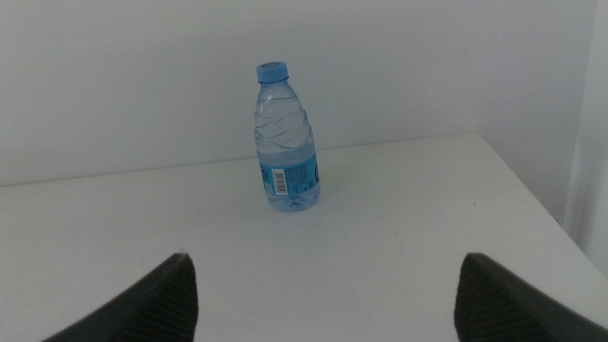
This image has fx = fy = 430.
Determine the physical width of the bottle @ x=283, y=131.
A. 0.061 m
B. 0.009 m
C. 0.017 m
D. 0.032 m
A
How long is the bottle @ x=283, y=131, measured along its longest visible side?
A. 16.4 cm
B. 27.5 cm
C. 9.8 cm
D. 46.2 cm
A
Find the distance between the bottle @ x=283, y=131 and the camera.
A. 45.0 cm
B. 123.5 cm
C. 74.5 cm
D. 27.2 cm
A
